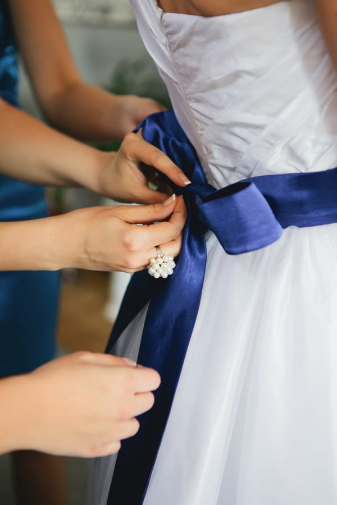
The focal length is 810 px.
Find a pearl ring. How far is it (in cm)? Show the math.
Location: (161, 265)
Edge pixels: (154, 278), (167, 254)
Size in the image = √((167 - 154)² + (278 - 254)²) = 27 px
Real size ≈ 2.3 cm
Depth = focal length × real size / size in the image = 810 × 2.3 / 27 = 69.0 cm
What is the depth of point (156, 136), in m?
0.75
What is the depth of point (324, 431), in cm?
63.7
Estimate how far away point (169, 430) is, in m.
0.68
